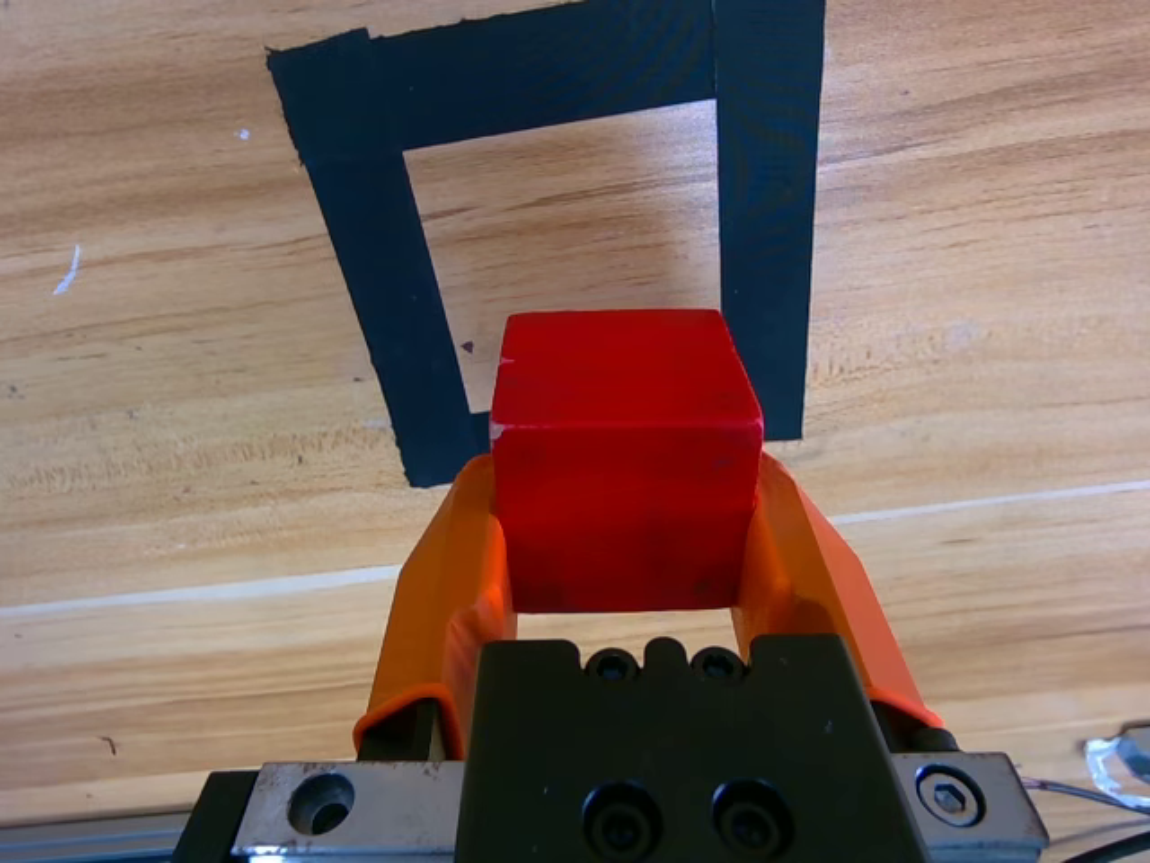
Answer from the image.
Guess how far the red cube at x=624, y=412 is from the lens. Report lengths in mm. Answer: 106mm
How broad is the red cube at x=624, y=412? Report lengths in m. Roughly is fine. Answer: 0.04m
